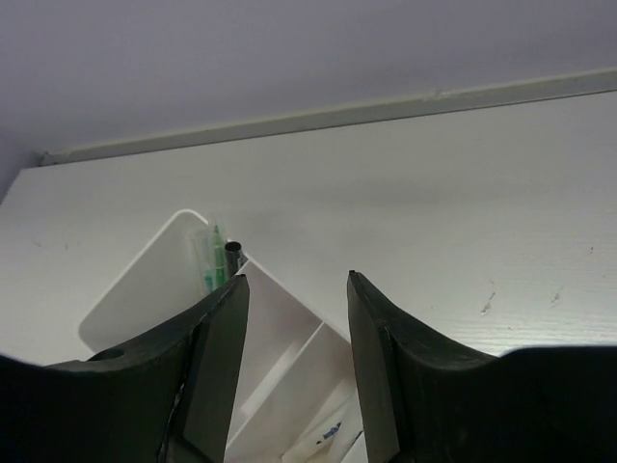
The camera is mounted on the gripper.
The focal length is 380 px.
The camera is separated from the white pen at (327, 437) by 22.8cm.
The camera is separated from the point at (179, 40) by 38.7cm.
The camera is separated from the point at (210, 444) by 9.7cm.
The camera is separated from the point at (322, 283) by 32.2cm.
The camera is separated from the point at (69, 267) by 43.8cm.
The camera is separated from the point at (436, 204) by 32.2cm.
